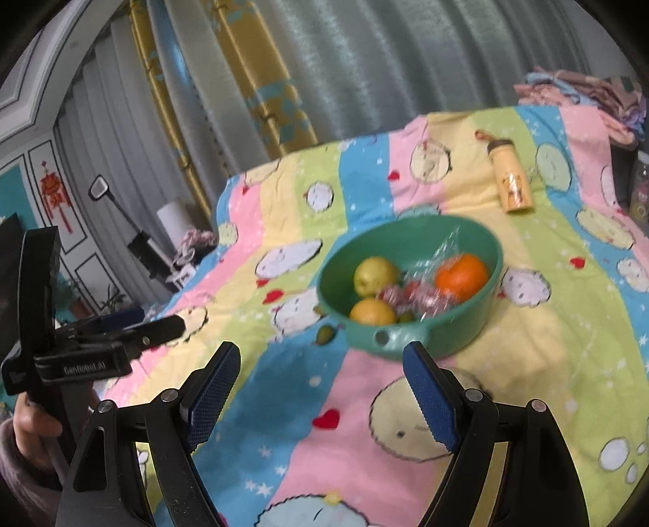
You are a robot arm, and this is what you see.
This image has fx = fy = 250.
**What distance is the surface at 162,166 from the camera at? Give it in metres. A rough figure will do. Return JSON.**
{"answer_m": 1.15}

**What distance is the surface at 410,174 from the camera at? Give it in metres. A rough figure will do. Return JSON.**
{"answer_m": 0.47}

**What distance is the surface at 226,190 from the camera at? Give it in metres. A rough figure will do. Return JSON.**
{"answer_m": 0.75}

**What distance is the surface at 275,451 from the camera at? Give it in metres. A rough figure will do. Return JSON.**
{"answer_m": 0.19}

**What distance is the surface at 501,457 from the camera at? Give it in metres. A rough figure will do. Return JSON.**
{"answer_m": 0.11}

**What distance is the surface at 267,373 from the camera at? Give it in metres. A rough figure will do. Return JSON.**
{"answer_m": 0.29}

